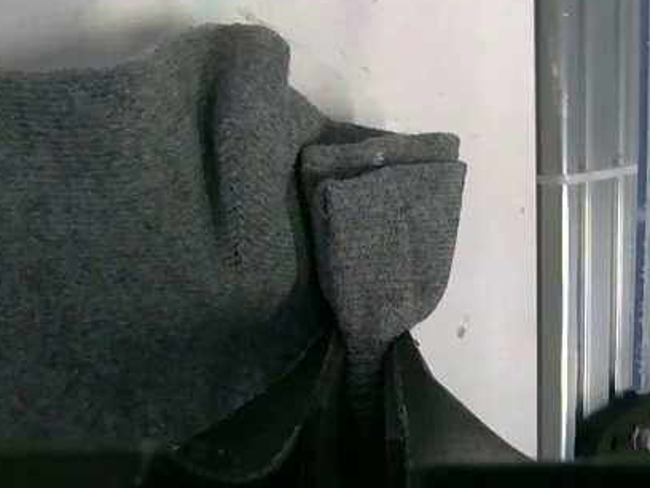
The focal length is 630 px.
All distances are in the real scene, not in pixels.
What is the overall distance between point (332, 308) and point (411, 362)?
0.099 feet

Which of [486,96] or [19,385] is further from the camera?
[486,96]

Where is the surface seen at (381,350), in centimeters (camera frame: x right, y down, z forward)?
(1.1, 2.1, 12.4)

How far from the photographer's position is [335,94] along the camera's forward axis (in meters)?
0.16

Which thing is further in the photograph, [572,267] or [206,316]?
[572,267]

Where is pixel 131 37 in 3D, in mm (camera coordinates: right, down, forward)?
(-38, -41, 128)

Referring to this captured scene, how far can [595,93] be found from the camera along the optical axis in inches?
9.40

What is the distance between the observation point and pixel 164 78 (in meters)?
0.11

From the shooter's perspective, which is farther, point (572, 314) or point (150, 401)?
point (572, 314)

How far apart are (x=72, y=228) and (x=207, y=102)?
0.03m

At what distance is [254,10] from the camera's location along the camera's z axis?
0.14 metres

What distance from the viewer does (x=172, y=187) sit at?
119 mm

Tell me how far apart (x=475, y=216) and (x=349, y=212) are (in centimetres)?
8.0

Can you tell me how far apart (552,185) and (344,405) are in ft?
0.54

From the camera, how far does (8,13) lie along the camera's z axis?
0.12 metres

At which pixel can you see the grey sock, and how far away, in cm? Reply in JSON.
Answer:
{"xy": [80, 275], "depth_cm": 11.5}

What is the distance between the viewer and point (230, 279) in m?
0.13

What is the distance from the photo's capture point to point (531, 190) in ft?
0.72
